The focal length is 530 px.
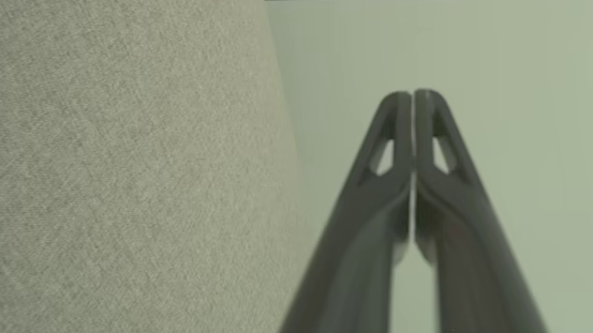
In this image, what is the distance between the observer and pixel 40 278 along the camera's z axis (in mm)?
214

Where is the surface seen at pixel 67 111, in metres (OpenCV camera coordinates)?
(-0.086, -0.022, 0.217)

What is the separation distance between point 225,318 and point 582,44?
656mm

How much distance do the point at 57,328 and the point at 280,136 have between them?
0.905 ft

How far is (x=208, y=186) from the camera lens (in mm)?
332

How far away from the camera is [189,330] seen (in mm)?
318

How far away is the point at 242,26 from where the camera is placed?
0.384 metres

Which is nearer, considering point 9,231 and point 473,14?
point 9,231

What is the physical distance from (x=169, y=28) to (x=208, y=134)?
0.073 meters

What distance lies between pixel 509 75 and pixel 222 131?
1.955ft

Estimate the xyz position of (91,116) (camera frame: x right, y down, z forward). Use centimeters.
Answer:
(-8.2, -2.2, 23.1)

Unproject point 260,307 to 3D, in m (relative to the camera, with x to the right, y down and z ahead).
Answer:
(-0.024, 0.103, 0.422)

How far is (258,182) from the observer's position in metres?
0.417

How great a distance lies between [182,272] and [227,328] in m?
0.078

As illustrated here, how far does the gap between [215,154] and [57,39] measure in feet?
0.466

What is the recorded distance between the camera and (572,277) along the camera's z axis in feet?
3.367

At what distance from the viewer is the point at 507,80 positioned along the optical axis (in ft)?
2.605

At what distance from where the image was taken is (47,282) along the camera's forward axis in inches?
8.59

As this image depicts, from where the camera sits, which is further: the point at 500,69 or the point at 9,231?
the point at 500,69

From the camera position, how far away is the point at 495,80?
799 mm

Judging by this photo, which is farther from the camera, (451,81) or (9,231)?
(451,81)
